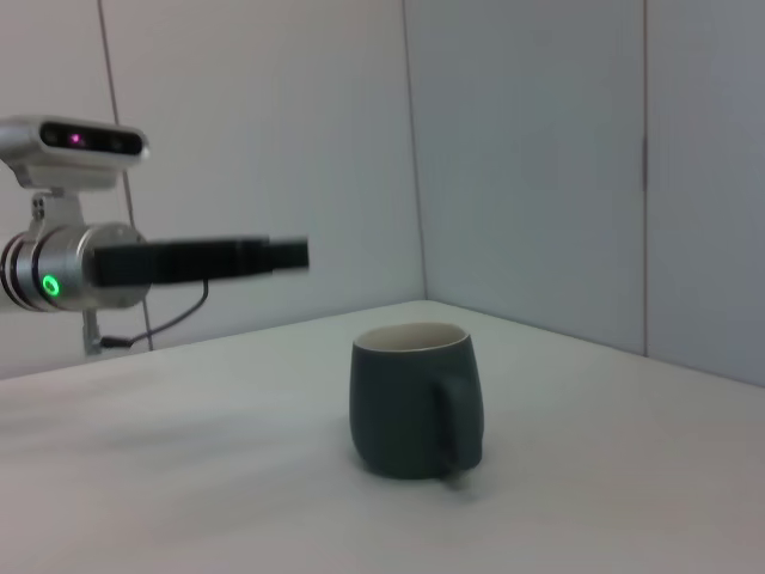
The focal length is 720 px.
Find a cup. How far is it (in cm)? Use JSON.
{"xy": [415, 385], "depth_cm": 45.6}
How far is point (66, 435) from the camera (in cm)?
59.3
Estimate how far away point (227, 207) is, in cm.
86.1
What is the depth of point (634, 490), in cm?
43.9
